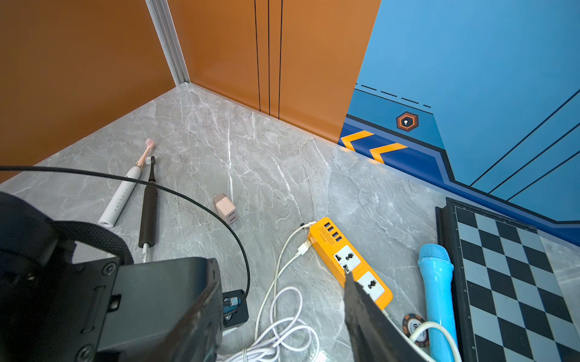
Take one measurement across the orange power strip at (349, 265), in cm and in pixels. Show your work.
Real size ~ 5.6 cm
Opposite edges: (335, 277), (361, 256)
Apparent size = sqrt((361 - 335)**2 + (277 - 256)**2) = 33 px
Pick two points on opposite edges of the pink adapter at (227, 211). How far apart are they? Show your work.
Real size ~ 5.8 cm
Opposite edges: (216, 196), (234, 220)
Apparent size = sqrt((234 - 216)**2 + (220 - 196)**2) = 30 px
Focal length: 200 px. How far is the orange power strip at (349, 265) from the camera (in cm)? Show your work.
Depth = focal length * real size / apparent size = 200 * 5.6 / 33 = 33.9 cm
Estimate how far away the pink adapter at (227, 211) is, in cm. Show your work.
Depth = focal length * real size / apparent size = 200 * 5.8 / 30 = 38.7 cm
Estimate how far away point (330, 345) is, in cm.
30.1
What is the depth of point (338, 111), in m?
0.534
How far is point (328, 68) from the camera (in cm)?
47.7
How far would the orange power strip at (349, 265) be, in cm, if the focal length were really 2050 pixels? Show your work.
Depth = focal length * real size / apparent size = 2050 * 5.6 / 33 = 347.9 cm
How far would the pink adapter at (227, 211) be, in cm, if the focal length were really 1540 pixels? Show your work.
Depth = focal length * real size / apparent size = 1540 * 5.8 / 30 = 297.7 cm
